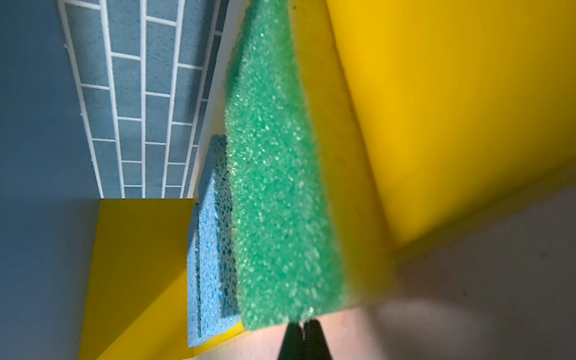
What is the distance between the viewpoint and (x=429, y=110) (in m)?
0.065

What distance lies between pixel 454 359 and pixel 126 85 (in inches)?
19.97

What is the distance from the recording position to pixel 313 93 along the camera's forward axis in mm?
87

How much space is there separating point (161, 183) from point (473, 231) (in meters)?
0.719

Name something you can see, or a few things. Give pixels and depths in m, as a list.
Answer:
- green sponge [282,159]: 0.090 m

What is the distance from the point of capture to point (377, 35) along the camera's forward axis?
3.13 inches

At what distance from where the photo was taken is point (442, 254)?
0.075m

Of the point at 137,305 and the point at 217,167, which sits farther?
the point at 137,305

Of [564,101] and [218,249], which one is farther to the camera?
[218,249]

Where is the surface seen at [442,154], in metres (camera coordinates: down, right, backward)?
(-0.005, 0.032, -0.062)

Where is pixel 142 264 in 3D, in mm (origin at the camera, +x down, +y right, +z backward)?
(103, -190, -414)

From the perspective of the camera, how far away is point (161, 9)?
14.51 inches

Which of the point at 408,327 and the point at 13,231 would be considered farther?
the point at 13,231

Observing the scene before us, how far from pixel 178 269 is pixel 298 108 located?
39.8 centimetres

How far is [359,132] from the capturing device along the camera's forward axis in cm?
8.6

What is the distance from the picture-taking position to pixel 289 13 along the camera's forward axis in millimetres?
97

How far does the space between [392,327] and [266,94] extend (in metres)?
0.078

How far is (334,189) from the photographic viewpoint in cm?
7.7
